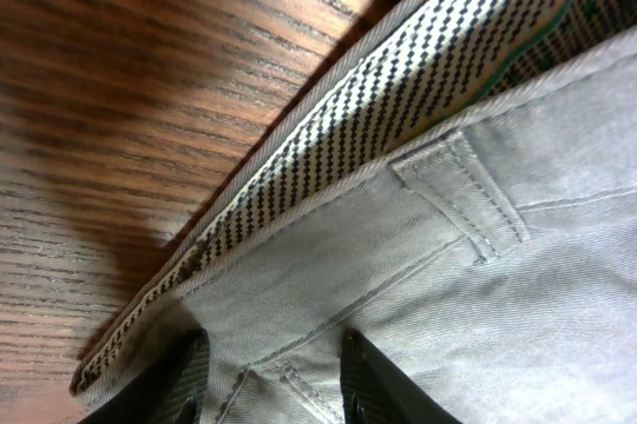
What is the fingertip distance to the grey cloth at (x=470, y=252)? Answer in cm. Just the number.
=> 5.6
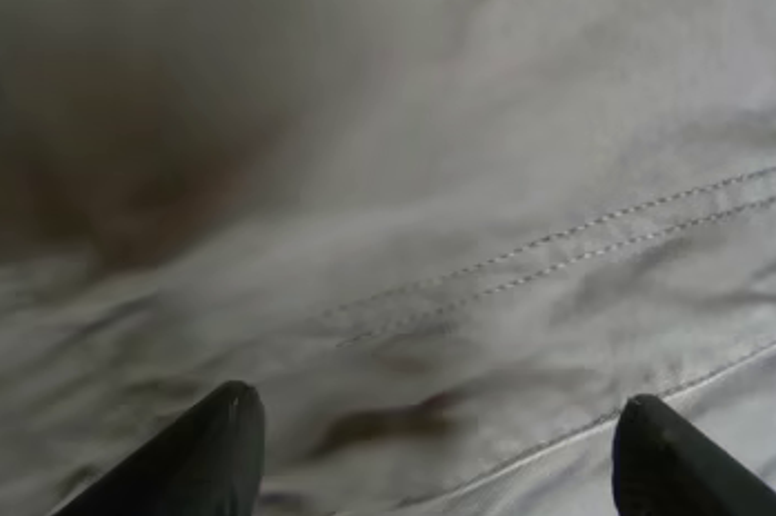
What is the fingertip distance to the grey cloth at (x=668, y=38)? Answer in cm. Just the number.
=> 10.5
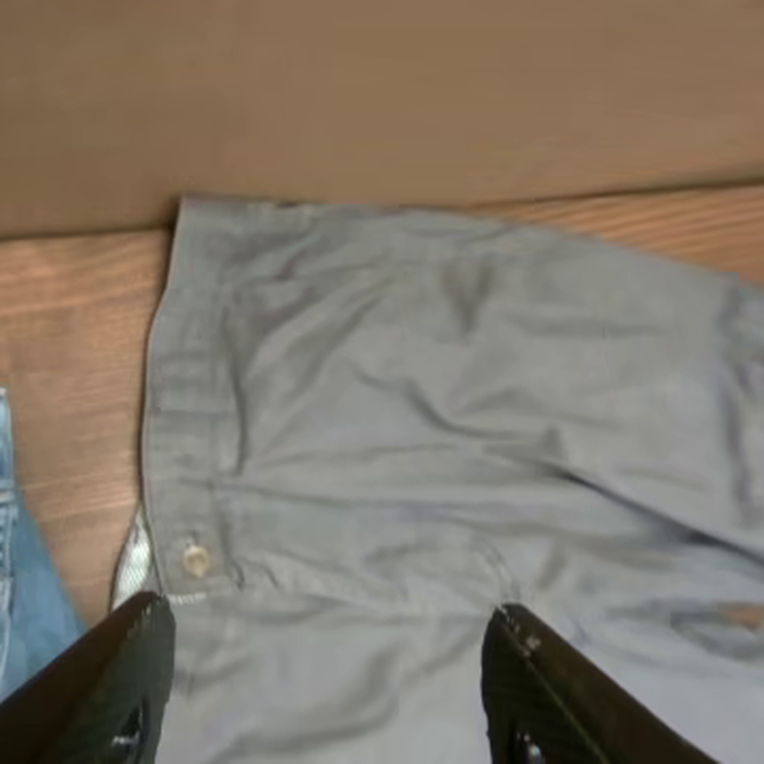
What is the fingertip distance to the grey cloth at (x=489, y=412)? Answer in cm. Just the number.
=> 36.9
